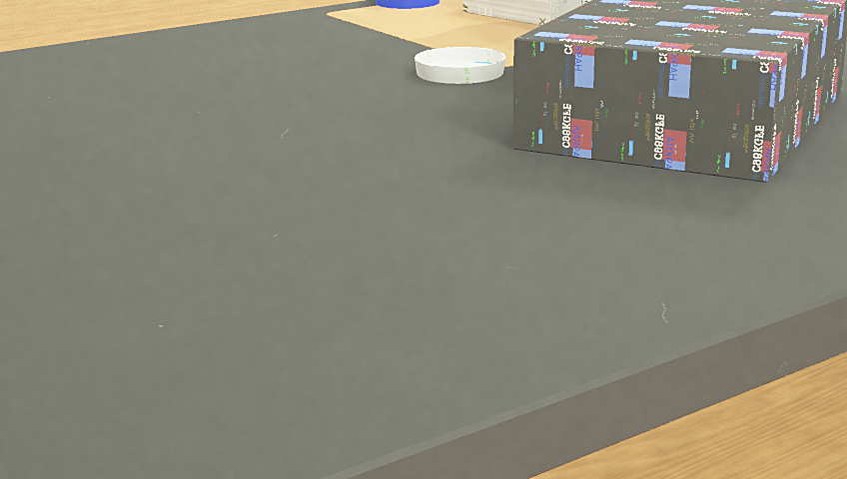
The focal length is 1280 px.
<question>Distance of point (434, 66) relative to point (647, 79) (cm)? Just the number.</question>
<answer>21.7</answer>
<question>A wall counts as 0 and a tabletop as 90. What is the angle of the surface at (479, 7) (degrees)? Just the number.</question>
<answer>0</answer>
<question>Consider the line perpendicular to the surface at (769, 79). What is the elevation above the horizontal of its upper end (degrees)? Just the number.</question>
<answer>0</answer>
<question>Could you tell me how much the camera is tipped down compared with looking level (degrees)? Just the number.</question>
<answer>21</answer>
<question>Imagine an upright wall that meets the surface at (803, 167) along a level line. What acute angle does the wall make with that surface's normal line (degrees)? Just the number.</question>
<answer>0</answer>
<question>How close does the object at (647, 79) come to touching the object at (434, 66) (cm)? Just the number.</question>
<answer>7.2</answer>
